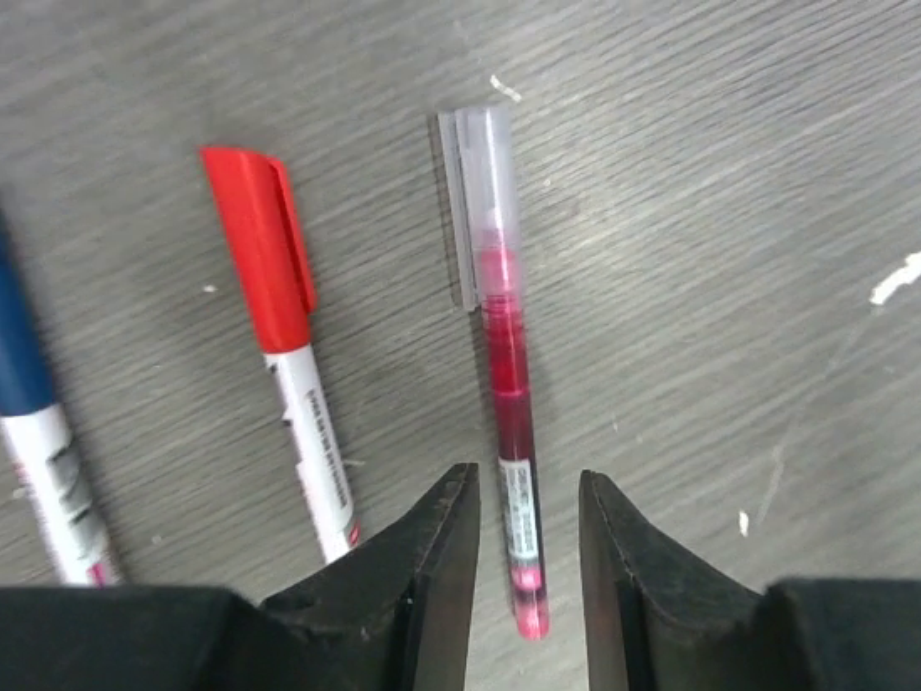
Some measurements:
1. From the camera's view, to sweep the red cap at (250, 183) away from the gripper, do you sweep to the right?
no
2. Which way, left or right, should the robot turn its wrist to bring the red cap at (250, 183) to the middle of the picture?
left
